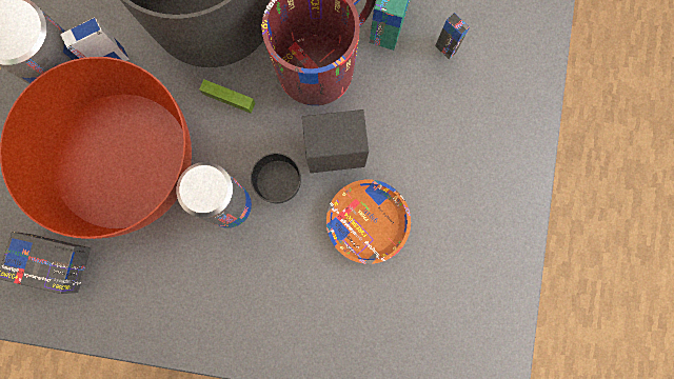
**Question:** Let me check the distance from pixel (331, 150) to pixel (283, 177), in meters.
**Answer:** 0.102

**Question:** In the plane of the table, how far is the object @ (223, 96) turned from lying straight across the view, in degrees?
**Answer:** 22

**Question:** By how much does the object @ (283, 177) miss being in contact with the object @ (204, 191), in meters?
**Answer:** 0.009

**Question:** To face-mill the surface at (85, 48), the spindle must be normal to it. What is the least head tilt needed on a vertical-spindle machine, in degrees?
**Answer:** 90

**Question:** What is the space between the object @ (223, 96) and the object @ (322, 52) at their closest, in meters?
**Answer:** 0.037

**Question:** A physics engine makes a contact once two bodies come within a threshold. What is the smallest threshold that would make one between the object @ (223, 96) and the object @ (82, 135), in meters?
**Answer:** 0.036

